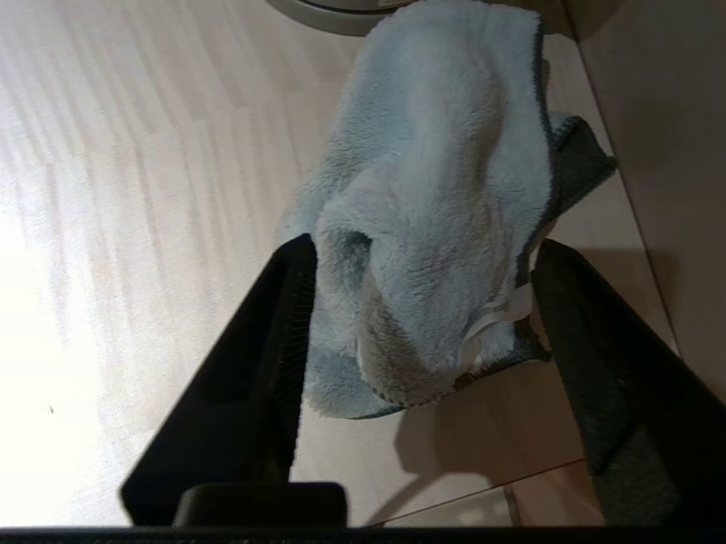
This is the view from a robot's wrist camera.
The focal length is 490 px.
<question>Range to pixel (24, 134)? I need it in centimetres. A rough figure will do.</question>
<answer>24 centimetres.</answer>
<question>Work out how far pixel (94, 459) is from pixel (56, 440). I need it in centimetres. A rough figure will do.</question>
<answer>2 centimetres.</answer>
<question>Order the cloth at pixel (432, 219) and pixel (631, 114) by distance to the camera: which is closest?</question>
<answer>The cloth at pixel (432, 219).</answer>
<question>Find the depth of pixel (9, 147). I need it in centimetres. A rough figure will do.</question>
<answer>24 centimetres.</answer>
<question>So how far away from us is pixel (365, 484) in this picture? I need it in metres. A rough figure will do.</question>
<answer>0.22 metres.</answer>
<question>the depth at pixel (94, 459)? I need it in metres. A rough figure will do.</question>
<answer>0.23 metres.</answer>
